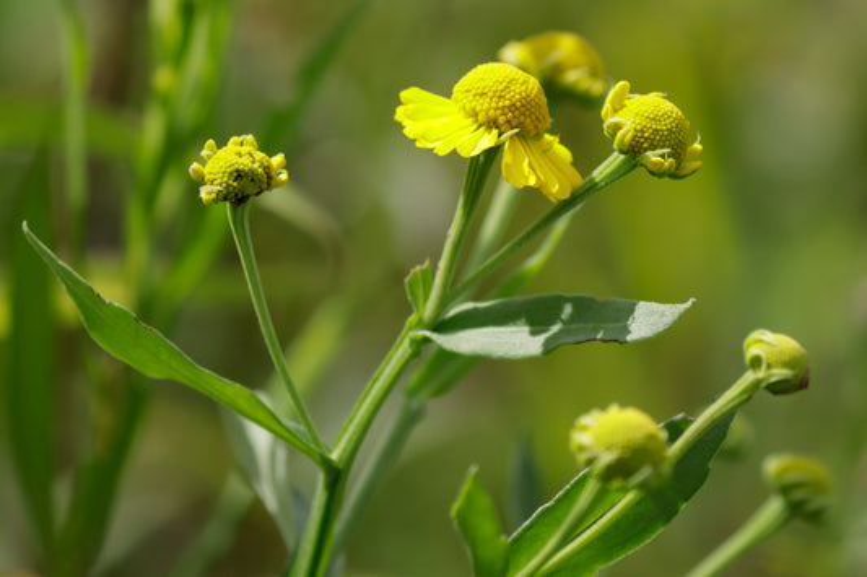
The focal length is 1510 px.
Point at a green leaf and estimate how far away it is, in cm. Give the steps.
Pixel: (31, 363)
Opposite edges: (34, 158), (44, 555)
Span in pixels = sqrt((44 - 34)^2 + (555 - 158)^2) = 397 px
Actual span ≈ 6.8 cm
Depth = focal length * actual span / span in pixels = 1510 * 6.8 / 397 = 25.9 cm
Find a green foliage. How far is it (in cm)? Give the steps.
Pixel: (548, 324)
Opposite edges: (418, 334), (692, 301)
Span in pixels = sqrt((692 - 418)^2 + (334 - 301)^2) = 276 px
Actual span ≈ 3.6 cm
Depth = focal length * actual span / span in pixels = 1510 * 3.6 / 276 = 19.7 cm
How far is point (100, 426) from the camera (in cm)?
26.7
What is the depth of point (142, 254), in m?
0.27
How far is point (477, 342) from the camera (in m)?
0.20
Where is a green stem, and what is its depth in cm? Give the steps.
Pixel: (265, 317)
Opposite edges: (230, 203), (321, 451)
Span in pixels = sqrt((321 - 230)^2 + (451 - 203)^2) = 264 px
Actual span ≈ 3.5 cm
Depth = focal length * actual span / span in pixels = 1510 * 3.5 / 264 = 20.0 cm
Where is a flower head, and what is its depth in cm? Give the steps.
Pixel: (493, 125)
Opposite edges: (407, 88), (579, 176)
Span in pixels = sqrt((579 - 407)^2 + (176 - 88)^2) = 193 px
Actual span ≈ 2.6 cm
Depth = focal length * actual span / span in pixels = 1510 * 2.6 / 193 = 20.3 cm
